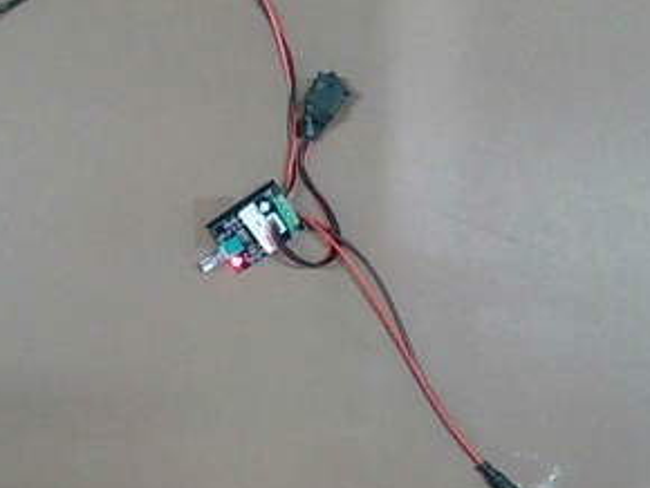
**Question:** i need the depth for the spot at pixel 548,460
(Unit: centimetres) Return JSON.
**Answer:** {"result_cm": 53.2}

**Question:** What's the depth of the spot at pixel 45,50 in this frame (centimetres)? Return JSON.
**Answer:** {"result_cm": 52.6}

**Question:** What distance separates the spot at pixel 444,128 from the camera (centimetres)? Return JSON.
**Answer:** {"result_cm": 53.8}

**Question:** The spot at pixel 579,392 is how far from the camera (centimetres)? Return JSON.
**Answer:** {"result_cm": 53.5}

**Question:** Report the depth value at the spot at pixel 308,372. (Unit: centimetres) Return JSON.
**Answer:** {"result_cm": 52.6}

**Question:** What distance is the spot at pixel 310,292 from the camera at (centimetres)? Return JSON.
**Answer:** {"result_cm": 52.8}

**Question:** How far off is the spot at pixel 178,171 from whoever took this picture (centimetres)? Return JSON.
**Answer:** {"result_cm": 52.7}

